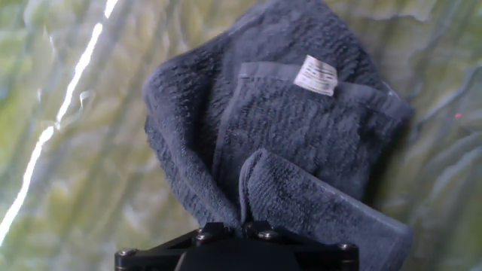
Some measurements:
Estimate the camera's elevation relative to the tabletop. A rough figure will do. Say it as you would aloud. thirty-two centimetres
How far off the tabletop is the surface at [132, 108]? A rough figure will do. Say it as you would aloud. zero centimetres
